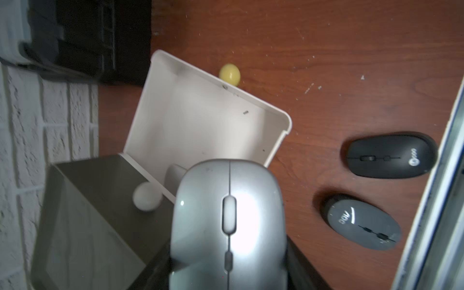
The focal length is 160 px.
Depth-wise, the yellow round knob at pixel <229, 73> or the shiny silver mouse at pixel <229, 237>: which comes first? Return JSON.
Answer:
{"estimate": "shiny silver mouse"}
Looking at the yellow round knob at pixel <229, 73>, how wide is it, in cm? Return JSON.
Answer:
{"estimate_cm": 3.3}
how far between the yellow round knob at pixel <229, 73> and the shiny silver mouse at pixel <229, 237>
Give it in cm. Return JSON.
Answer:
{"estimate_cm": 22.8}
